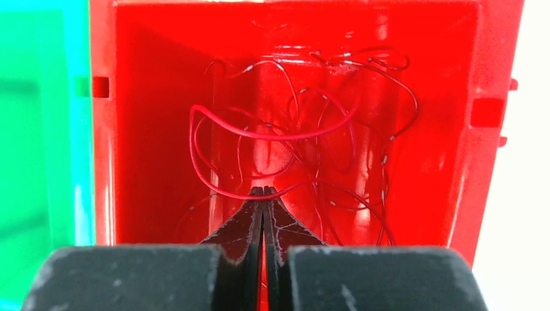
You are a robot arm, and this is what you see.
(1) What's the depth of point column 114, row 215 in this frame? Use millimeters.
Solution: 100 millimeters.
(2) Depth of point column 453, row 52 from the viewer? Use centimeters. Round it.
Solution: 8 centimeters.
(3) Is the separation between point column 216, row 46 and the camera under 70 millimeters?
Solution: No.
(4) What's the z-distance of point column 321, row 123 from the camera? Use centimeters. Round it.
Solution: 16 centimeters.
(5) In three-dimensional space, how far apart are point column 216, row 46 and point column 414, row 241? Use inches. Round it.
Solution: 4 inches.
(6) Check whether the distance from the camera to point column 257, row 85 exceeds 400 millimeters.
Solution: No.
